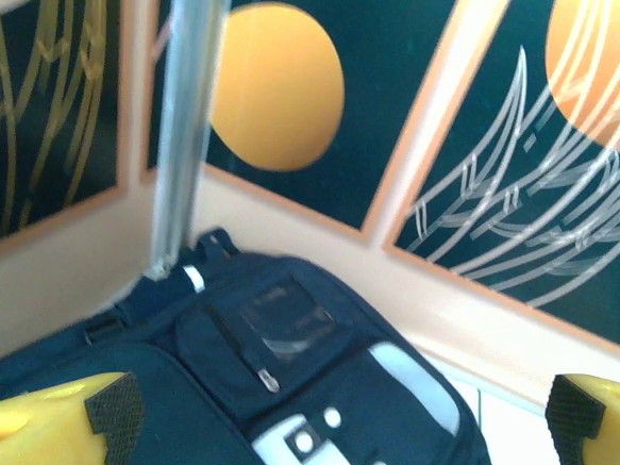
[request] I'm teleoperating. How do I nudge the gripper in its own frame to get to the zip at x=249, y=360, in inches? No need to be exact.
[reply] left 3in, down 8in and forward 9in
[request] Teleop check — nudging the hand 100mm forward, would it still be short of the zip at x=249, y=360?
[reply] yes
